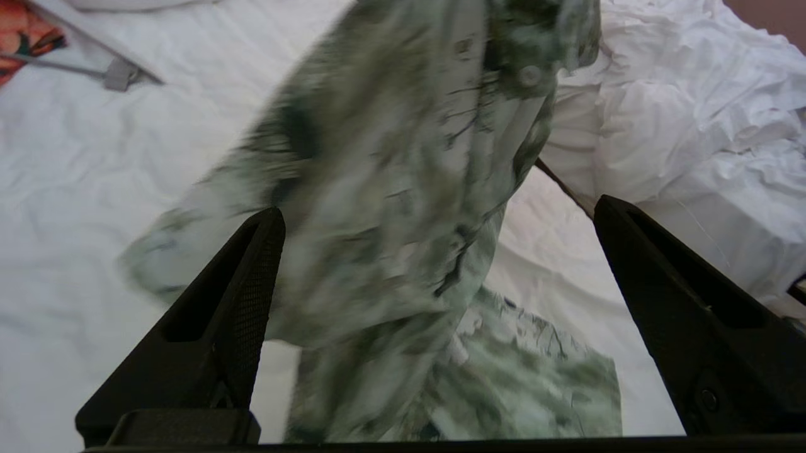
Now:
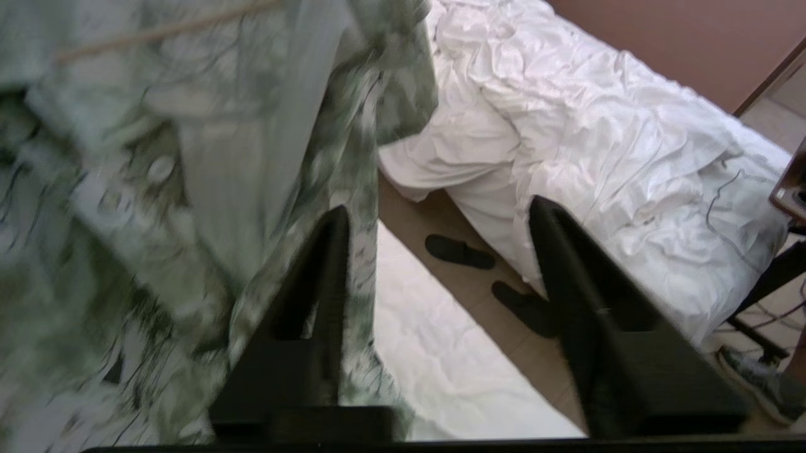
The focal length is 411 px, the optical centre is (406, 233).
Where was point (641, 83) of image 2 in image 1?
[731, 28]
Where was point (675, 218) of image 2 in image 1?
[773, 151]
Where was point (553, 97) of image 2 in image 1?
[650, 16]
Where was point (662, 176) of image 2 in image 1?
[763, 104]
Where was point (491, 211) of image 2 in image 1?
[566, 142]
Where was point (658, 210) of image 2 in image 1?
[756, 140]
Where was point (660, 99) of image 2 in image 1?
[753, 43]
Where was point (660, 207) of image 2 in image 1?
[760, 137]
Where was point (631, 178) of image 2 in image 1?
[734, 101]
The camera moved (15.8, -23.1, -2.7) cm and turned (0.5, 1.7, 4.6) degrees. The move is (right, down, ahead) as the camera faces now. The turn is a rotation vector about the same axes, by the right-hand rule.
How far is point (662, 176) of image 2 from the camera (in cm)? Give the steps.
Same point in image 1: (763, 104)
Lens distortion: small
With the camera's turn undone = (763, 104) rotated by (-0.5, -1.7, -4.6) degrees = (730, 84)
Shift in y = 84 − 176 = -92 px
Pixels from centre = 84 − 233 = -149 px
Depth = (focal length × move down − pixels from centre × move ahead) ÷ shift = (411 × (-23.1) − (-149) × (-2.7)) ÷ (-92) = (-9494.1 − 402.3) ÷ (-92) = -9896.4 ÷ (-92) = 107.6 cm
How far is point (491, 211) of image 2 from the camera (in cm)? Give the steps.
Same point in image 1: (566, 142)
Lens distortion: small
With the camera's turn undone = (566, 142) rotated by (-0.5, -1.7, -4.6) degrees = (544, 135)
Shift in y = 135 − 211 = -76 px
Pixels from centre = 135 − 233 = -98 px
Depth = (focal length × move down − pixels from centre × move ahead) ÷ shift = (411 × (-23.1) − (-98) × (-2.7)) ÷ (-76) = (-9494.1 − 264.6) ÷ (-76) = -9758.7 ÷ (-76) = 128.4 cm
